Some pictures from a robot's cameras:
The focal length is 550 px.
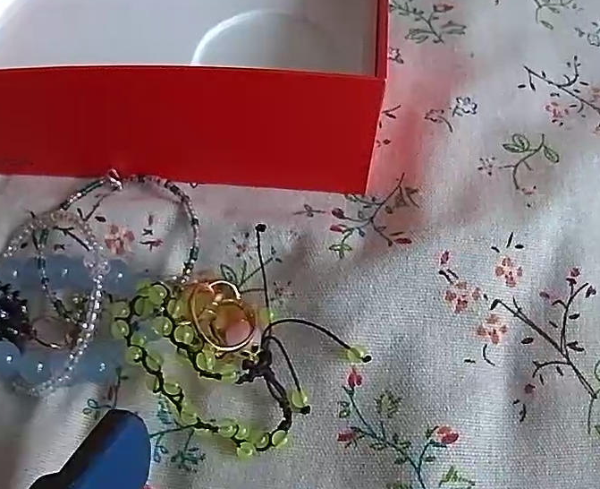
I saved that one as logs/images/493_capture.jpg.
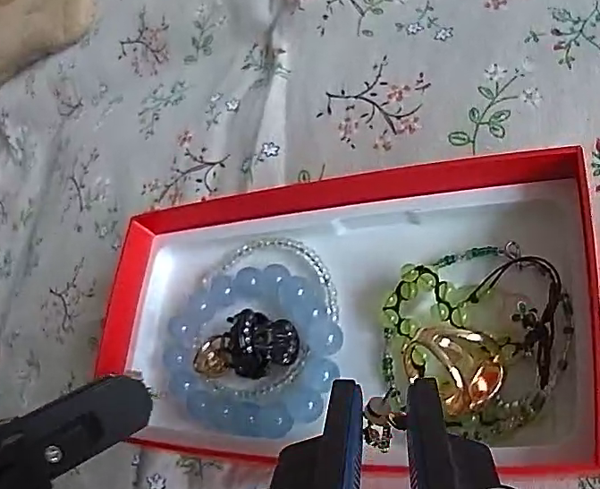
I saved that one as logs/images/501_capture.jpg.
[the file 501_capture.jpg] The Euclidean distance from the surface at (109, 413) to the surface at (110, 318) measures 6.2 cm.
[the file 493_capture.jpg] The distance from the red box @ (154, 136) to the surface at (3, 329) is 8.4 cm.
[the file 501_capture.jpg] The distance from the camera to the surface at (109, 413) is 15.7 cm.
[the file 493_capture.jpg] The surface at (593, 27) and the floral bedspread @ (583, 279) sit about 15.2 cm from each other.
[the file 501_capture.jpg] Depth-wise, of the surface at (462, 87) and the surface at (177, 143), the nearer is the surface at (462, 87).
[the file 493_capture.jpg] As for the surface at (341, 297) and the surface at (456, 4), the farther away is the surface at (456, 4).
